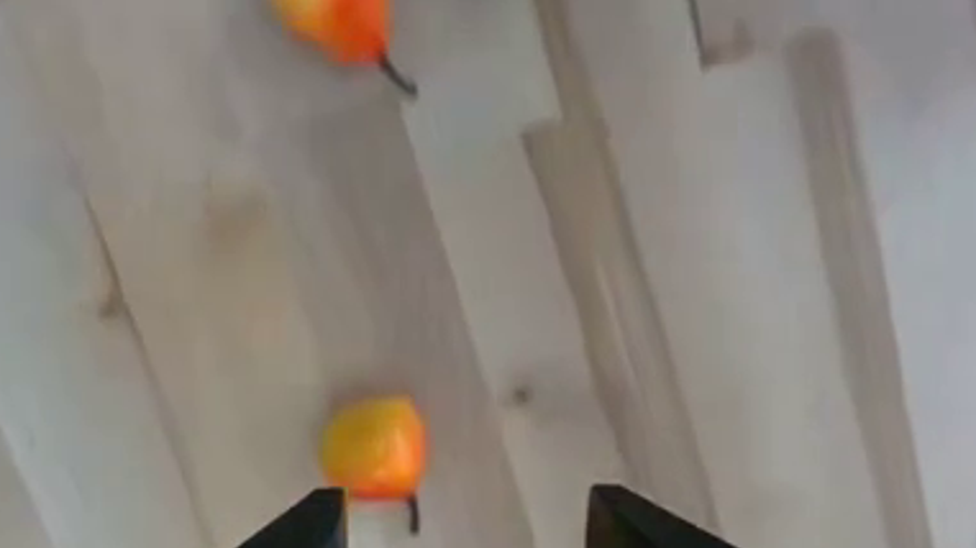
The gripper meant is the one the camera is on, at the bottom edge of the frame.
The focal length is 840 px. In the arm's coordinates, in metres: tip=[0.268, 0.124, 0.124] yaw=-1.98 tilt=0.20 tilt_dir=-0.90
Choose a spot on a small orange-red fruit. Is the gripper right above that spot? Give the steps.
Small orange-red fruit: pixel (375, 446)
Going straight down, the gripper lands at: (401, 368)
Error right in the image ≈ -0.009 m
Error up in the image ≈ -0.017 m
Image right, in the arm's axes = (cos(yaw), sin(yaw)) = (cos(-1.98), sin(-1.98)) = (-0.398, -0.917)
Image up, in the arm's axes = (-sin(yaw), cos(yaw)) = (0.917, -0.398)
Move = error right * image right + error up * image up = -0.009 * (-0.398, -0.917) + (-0.017) * (0.917, -0.398) = (-0.012, 0.015) m
New position = tip + move = (0.268, 0.124) + (-0.012, 0.015) = (0.256, 0.139) m
Length of the move = sqrt((-0.012)^2 + 0.015^2) = 0.019 m
Lined up (within 0.02 m)? 0.019 < 0.02, so yes
